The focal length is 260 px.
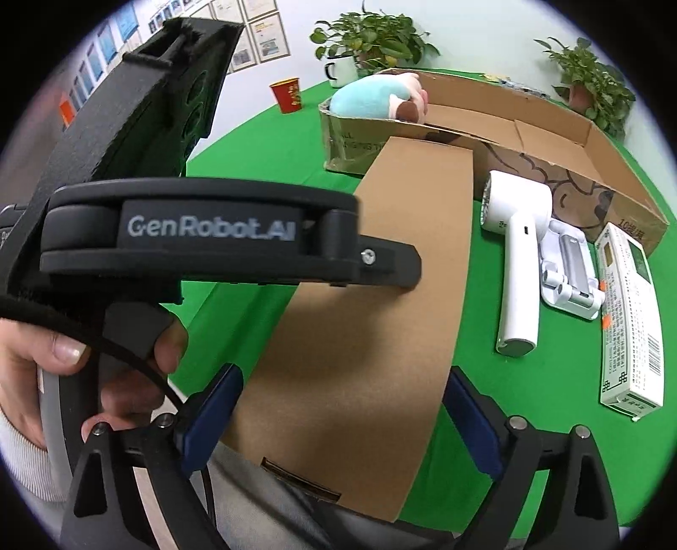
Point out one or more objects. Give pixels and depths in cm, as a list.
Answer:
- white hair dryer (518, 236): 15.2 cm
- brown box (381, 305): 11.6 cm
- red paper cup (287, 95): 46.8 cm

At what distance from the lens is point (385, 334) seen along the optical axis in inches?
4.26

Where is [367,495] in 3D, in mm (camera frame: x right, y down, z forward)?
(10, 76, 74)

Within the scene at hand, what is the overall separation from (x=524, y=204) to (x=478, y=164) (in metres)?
0.061

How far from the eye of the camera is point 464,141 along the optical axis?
7.04 inches

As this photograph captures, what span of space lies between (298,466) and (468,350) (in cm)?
12.7

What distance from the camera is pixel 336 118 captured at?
0.706 feet

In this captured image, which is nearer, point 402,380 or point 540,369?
point 402,380

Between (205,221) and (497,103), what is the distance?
57.2 cm

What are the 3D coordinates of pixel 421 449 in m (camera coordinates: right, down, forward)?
(0.030, 0.060, 0.081)

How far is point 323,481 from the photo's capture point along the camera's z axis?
7.8cm

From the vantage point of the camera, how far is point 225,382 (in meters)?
0.090

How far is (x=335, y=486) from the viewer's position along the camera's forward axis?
77 millimetres

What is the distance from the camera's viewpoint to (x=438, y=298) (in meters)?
0.115

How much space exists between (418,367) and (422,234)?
75 mm

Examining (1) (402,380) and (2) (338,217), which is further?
(1) (402,380)

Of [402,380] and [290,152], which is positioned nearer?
[402,380]

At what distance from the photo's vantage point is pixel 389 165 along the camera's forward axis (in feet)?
0.592
